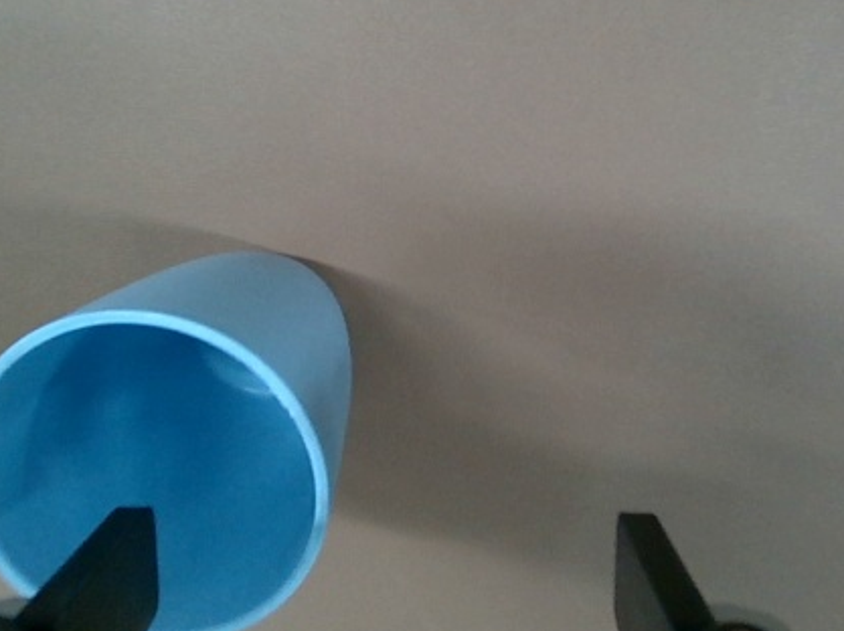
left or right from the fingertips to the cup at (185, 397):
Left.
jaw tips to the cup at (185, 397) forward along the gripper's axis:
8.6 cm.
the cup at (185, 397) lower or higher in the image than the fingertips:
Higher.
